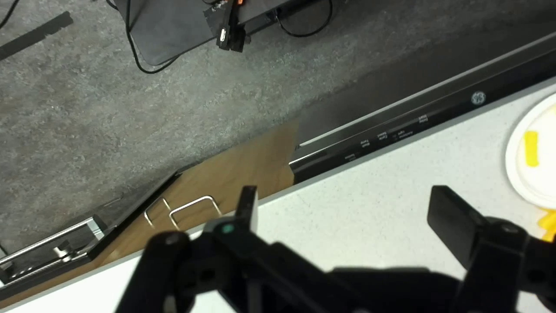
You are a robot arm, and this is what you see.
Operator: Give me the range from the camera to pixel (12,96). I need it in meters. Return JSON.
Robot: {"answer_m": 1.53}
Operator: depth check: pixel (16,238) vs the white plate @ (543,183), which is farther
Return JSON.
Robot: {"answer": "pixel (16,238)"}
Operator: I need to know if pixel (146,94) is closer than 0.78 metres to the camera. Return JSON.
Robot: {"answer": false}
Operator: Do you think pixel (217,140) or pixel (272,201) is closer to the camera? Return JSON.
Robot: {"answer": "pixel (272,201)"}
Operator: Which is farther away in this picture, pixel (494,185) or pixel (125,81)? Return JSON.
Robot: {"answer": "pixel (125,81)"}
